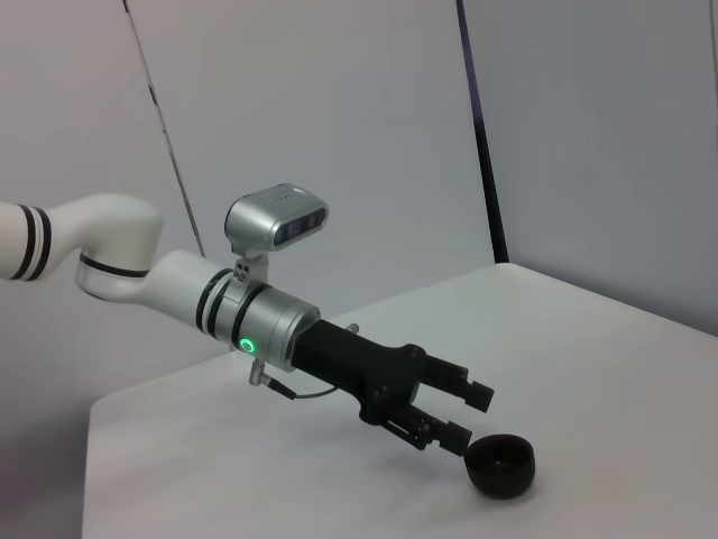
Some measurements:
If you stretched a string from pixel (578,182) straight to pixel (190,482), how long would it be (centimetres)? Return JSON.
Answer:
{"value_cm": 54}
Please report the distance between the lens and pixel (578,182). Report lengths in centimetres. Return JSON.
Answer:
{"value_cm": 80}
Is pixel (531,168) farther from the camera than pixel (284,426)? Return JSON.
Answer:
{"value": true}
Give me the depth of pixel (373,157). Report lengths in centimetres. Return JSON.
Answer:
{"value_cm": 89}
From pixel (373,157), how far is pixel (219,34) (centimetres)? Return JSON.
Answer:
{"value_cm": 24}
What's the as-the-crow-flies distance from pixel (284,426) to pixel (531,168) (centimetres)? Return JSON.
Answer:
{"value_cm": 46}
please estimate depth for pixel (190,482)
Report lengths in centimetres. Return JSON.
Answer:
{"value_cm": 61}
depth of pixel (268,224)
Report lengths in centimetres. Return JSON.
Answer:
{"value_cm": 48}
